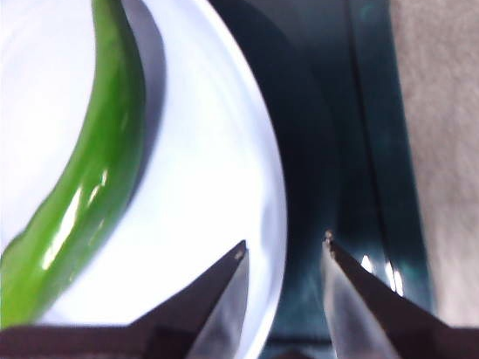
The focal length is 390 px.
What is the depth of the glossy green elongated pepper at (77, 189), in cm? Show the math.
Physical size: about 12.6 cm
Opposite edges: (36, 318), (130, 30)
Size in pixels = sqrt((130 - 36)^2 + (318 - 30)^2) = 303 px
Depth = focal length * physical size / size in pixels = 390 * 12.6 / 303 = 16.2 cm
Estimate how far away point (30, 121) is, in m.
0.185
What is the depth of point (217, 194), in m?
0.154
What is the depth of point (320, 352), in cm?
15.4
